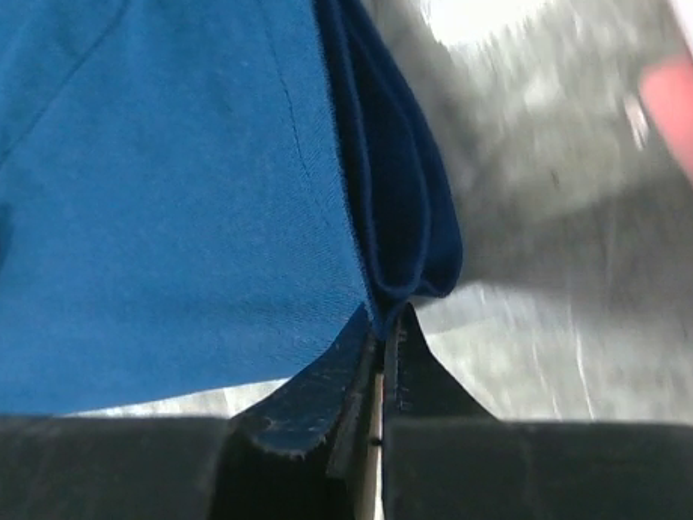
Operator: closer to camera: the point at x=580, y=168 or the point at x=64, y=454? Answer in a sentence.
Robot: The nearer to the camera, of the point at x=580, y=168 and the point at x=64, y=454, is the point at x=64, y=454.
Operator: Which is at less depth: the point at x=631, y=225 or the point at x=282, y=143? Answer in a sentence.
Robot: Between the point at x=631, y=225 and the point at x=282, y=143, the one more in the foreground is the point at x=631, y=225.
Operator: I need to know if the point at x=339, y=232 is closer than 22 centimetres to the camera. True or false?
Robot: True.
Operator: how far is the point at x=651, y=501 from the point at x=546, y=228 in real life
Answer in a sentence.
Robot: The distance of the point at x=546, y=228 from the point at x=651, y=501 is about 11.0 centimetres.
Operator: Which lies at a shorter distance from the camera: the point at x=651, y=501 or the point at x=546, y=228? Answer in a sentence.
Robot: Of the point at x=651, y=501 and the point at x=546, y=228, the shallower in depth is the point at x=651, y=501.
